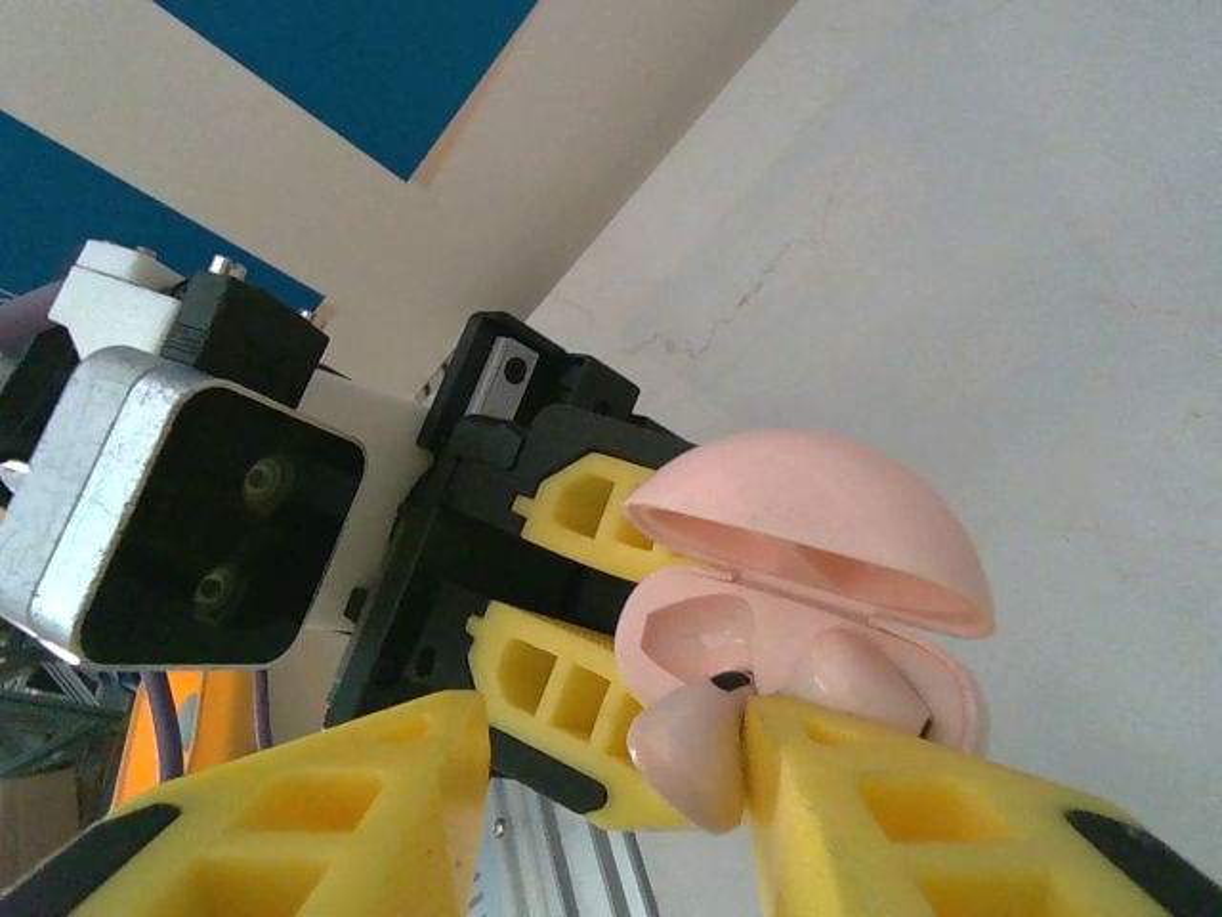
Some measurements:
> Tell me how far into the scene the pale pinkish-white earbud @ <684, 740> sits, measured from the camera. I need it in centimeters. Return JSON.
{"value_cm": 8.4}
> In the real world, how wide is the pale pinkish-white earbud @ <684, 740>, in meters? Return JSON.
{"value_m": 0.013}
